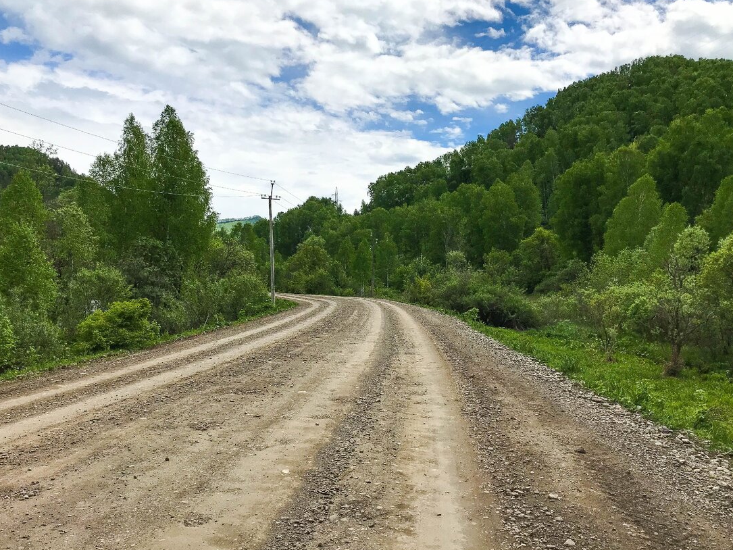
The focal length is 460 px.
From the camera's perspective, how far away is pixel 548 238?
5920cm

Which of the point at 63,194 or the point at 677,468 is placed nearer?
the point at 677,468

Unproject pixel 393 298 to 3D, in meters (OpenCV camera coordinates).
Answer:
(3.62, 3.14, 62.75)

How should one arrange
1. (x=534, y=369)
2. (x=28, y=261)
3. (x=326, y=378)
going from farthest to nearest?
(x=28, y=261), (x=534, y=369), (x=326, y=378)

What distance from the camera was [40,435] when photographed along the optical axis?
718 centimetres

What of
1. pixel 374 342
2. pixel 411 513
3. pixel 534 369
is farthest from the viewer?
pixel 374 342

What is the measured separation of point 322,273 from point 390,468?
6438 centimetres

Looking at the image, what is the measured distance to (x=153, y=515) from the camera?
4.77 metres

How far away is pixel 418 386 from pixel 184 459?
5985 mm

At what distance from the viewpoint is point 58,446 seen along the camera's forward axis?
668 cm

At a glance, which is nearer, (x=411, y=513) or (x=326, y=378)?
(x=411, y=513)

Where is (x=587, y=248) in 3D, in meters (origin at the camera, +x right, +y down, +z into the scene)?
(29.65, -3.60, 62.78)

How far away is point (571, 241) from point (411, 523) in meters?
65.6

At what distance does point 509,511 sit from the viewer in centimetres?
504

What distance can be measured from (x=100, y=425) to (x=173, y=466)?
2.53 metres

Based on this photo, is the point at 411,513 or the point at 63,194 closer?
the point at 411,513

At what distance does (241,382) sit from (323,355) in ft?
13.6

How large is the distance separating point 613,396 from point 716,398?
6572 millimetres

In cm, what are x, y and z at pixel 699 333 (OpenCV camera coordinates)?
(1467, 257, 2077)

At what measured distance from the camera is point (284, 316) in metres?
28.8

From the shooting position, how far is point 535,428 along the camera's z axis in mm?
8112

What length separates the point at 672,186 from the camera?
180 feet

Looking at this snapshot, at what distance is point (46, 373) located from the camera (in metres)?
12.2
